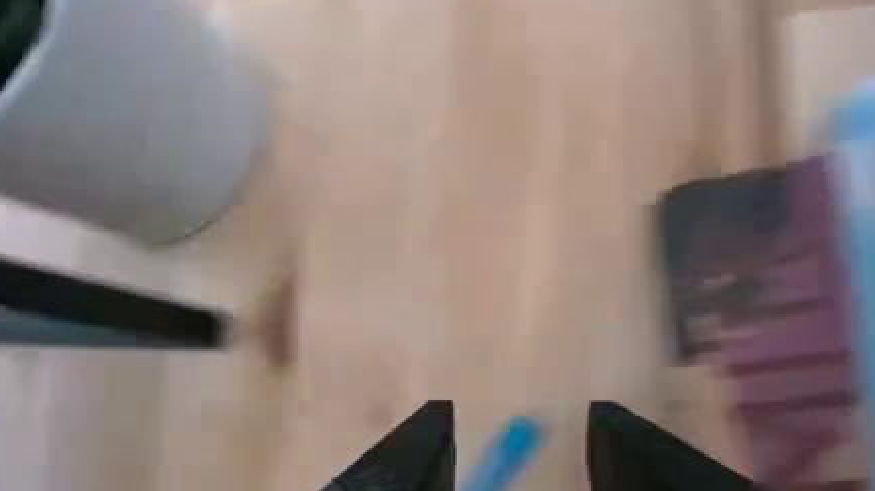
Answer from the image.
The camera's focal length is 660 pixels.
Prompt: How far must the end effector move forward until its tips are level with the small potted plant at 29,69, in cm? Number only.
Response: 4.8

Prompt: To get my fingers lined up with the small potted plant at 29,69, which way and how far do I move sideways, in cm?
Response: left by 10.2

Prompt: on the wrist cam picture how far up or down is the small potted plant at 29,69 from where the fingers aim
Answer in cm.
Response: up by 5.8

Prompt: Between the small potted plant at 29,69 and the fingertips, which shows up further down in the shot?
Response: the fingertips

